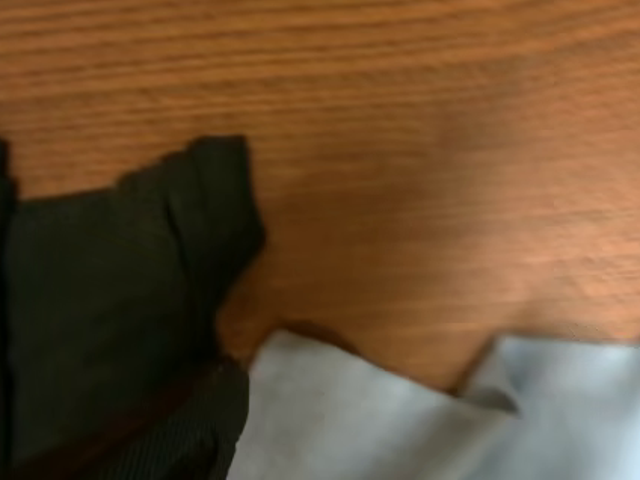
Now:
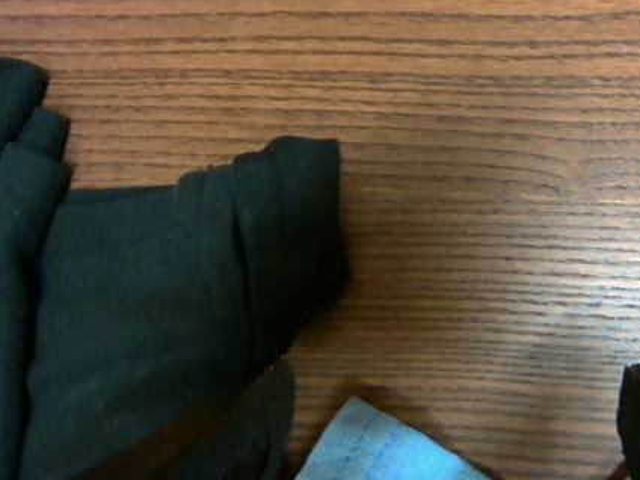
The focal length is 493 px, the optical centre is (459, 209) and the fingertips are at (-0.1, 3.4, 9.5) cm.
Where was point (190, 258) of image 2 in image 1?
[134, 242]
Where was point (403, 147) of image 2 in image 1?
[298, 135]
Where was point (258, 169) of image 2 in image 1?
[182, 166]
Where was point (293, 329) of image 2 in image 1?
[224, 284]
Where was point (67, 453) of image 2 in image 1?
[51, 408]
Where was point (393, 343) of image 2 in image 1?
[309, 286]
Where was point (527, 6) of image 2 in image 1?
[385, 14]
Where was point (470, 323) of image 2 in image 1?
[373, 264]
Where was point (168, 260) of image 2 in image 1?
[114, 247]
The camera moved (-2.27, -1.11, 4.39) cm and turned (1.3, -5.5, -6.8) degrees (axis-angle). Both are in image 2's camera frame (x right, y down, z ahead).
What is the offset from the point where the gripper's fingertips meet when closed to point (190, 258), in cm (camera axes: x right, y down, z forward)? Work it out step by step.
Match in image 1: (134, 242)
Lens distortion: small
Corrected for the turn = (134, 242) rotated by (-1.3, 5.5, 6.8) degrees = (196, 217)
Parallax in y = 217 - 258 = -41 px
Pixels from centre = 217 - 209 = 8 px
Depth = (focal length × move down - pixels from centre × move ahead) / parallax = (493 × (-1.11) - 8 × 4.39) / (-41) = (-547.23 - 35.12) / (-41) = -582.35 / (-41) = 14.2 cm
Right of the camera = (x - centre x) × depth / focal length = (190 - 459) × 14.2 / 493 = -7.7 cm
Down from the camera = (y - centre y) × depth / focal length = (258 - 209) × 14.2 / 493 = 1.4 cm
From the fingertips = (right, down, depth) - fingertips = (-7.7, 1.4, 14.2) - (-0.1, 3.4, 9.5) = (-7.6, -2.0, 4.7) cm
If I closed now, would that point be between the fingertips? no
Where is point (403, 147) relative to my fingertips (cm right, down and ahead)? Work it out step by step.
Match in image 1: (298, 135)
Lens distortion: small
Corrected for the turn = (298, 135) rotated by (-1.3, 5.5, 6.8) degrees = (358, 133)
Parallax in x = 358 - 403 = -45 px
Pixels from centre = 358 - 459 = -101 px
Depth = (focal length × move right - pixels from centre × move ahead) / parallax = (493 × (-2.27) - (-101) × 4.39) / (-45) = (-1119.11 - (-443.39)) / (-45) = -675.72 / (-45) = 15.0 cm
Right of the camera = (x - centre x) × depth / focal length = (403 - 459) × 15.0 / 493 = -1.7 cm
Down from the camera = (y - centre y) × depth / focal length = (147 - 209) × 15.0 / 493 = -1.9 cm
From the fingertips = (right, down, depth) - fingertips = (-1.7, -1.9, 15.0) - (-0.1, 3.4, 9.5) = (-1.6, -5.3, 5.5) cm
If I closed now, would that point be between the fingertips? no
